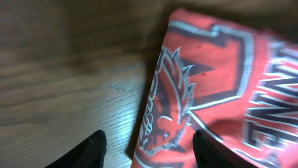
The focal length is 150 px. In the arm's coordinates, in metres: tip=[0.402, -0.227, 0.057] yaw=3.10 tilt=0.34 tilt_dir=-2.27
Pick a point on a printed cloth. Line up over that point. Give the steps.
Printed cloth: pixel (218, 84)
Where the gripper would land: (136, 105)
Error right in the picture ≈ 0.062 m
Error up in the picture ≈ 0.029 m
Picture right, in the arm's axes = (cos(yaw), sin(yaw)) = (cos(3.10), sin(3.10)) = (-0.999, 0.042)
Picture up, in the arm's axes = (-sin(yaw), cos(yaw)) = (-0.042, -0.999)
Move = error right · picture right + error up · picture up = 0.062 · (-0.999, 0.042) + 0.029 · (-0.042, -0.999) = (-0.063, -0.026) m
Goal = tip + move = (0.402, -0.227) + (-0.063, -0.026) = (0.339, -0.253) m
Distance to move = √((-0.063)² + (-0.026)²) = 0.068 m
Lined up before the move (within 0.02 m)? 0.068 ≥ 0.02, so no
